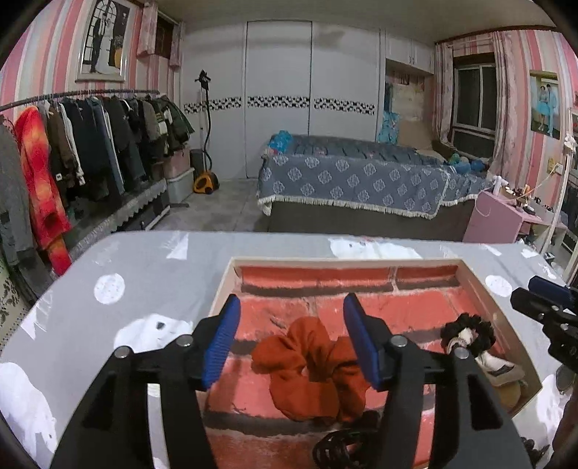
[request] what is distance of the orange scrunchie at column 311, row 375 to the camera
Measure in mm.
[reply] 148mm
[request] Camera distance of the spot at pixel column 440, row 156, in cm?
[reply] 254.6cm
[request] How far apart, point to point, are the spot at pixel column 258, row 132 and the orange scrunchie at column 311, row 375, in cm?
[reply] 330.8cm
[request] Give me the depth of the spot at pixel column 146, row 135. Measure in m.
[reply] 1.481m
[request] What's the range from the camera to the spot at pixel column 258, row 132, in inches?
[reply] 118.6in
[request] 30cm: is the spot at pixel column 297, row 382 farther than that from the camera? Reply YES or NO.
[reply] NO
